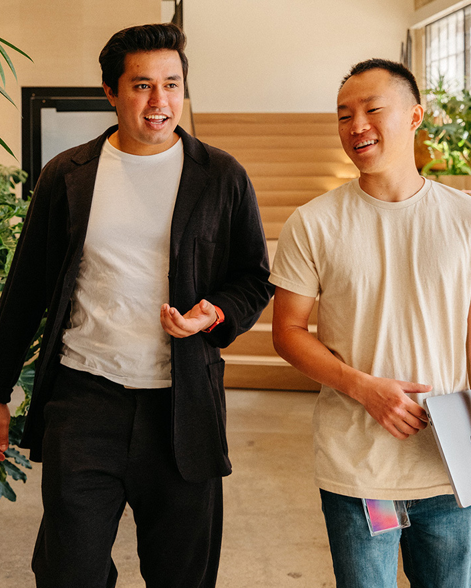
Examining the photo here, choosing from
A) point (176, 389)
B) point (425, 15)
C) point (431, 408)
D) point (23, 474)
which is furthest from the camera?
point (425, 15)

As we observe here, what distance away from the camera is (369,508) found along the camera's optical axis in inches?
55.6

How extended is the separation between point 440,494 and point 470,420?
0.15 meters

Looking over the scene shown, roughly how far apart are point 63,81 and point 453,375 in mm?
6850

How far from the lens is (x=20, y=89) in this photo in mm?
7595

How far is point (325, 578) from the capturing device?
2.70 meters

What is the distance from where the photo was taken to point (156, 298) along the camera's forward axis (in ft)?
5.23

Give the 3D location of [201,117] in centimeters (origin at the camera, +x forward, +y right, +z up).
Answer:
(1161, -52, 271)

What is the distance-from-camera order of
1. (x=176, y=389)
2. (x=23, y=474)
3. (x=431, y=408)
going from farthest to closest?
(x=23, y=474), (x=176, y=389), (x=431, y=408)

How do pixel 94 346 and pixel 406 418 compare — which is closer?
pixel 406 418

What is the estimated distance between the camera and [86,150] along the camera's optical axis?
5.59 feet

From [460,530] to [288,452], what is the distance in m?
2.62

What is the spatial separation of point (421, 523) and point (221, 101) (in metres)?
12.2

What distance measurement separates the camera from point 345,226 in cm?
147

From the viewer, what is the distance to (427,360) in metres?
1.43

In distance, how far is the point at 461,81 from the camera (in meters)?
11.7

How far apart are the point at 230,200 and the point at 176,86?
0.89ft

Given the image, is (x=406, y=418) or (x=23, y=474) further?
(x=23, y=474)

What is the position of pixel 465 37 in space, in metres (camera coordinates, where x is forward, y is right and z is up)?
(11.52, 3.52, 3.92)

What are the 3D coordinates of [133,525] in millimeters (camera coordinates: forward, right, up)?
(3214, -422, -964)

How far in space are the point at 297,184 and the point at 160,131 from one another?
7.97 m

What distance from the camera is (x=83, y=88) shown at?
24.9 ft

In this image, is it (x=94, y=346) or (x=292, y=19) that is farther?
(x=292, y=19)
